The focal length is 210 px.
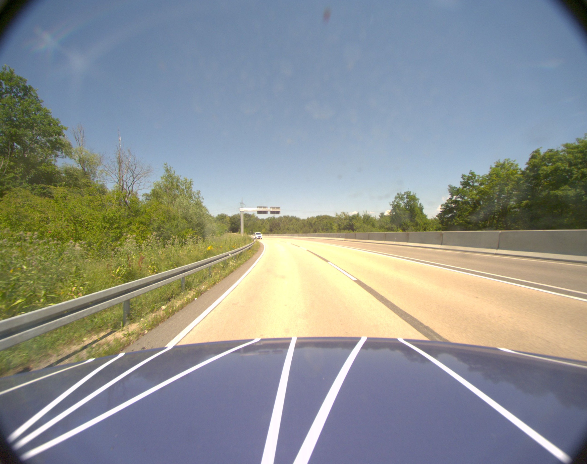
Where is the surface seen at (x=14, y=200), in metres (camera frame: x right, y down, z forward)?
(-14.80, -1.76, 10.88)

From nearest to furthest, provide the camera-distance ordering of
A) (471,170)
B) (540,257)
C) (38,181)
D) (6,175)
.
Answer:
(540,257) → (6,175) → (38,181) → (471,170)

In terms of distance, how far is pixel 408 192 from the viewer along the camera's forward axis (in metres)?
32.6

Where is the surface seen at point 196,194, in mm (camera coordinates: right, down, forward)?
(-14642, -5940, 30748)

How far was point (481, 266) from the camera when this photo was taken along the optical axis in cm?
805

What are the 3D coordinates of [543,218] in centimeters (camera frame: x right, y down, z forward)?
(1695, -108, 1402)

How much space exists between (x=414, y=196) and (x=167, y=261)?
37467 mm

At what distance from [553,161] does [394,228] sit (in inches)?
752

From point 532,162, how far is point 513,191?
2.83 m

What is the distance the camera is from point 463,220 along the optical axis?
2206 cm

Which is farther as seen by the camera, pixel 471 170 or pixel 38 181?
pixel 471 170

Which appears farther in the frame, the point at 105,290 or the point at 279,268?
the point at 279,268

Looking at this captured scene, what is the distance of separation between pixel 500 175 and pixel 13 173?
36.6 m

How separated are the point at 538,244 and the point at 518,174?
17.1m

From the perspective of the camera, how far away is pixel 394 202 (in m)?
32.4

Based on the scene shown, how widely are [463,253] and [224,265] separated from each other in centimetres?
1289

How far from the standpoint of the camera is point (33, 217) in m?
9.52

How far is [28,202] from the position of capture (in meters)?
11.2

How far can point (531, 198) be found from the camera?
16.4 meters

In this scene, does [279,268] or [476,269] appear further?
[279,268]

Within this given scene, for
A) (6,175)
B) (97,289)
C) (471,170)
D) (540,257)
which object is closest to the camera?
(97,289)

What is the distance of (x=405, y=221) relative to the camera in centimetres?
3170

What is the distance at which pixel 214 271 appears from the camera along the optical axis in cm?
1003
